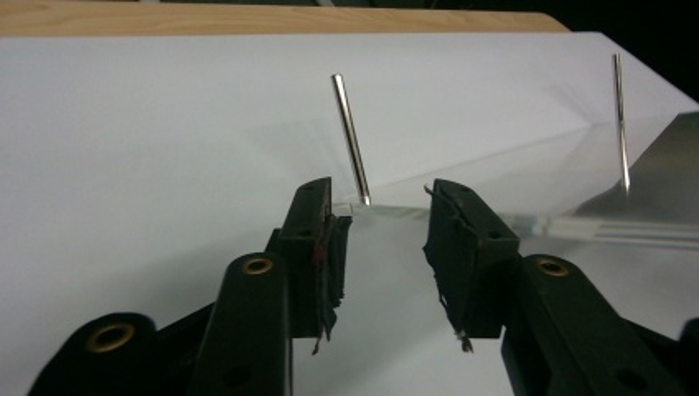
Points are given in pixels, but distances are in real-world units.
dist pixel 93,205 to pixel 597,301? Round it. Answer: 19 cm
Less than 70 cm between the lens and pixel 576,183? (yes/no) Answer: Yes
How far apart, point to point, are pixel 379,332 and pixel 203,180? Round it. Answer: 12 cm
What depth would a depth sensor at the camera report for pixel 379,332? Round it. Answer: 16 cm
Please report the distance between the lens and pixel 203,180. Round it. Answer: 19 cm
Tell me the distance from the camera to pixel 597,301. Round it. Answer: 6 cm
